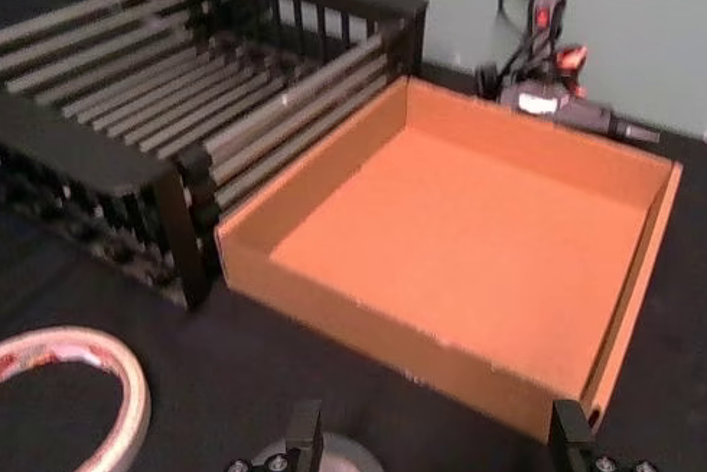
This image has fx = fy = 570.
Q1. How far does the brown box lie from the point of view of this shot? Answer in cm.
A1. 35.0 centimetres

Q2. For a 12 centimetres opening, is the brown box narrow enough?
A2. no

